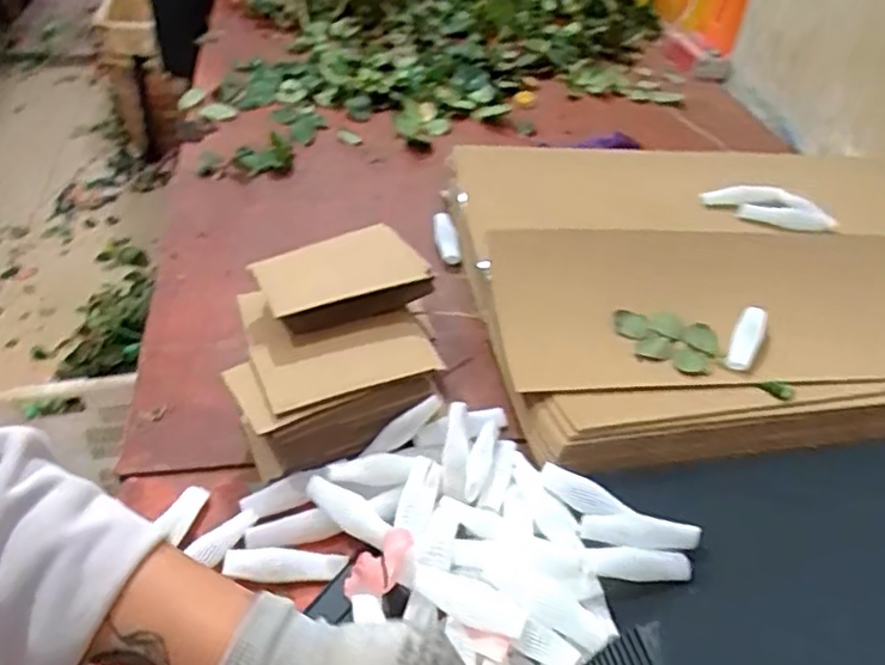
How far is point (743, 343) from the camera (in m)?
0.676
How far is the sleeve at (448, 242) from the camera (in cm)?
86.8
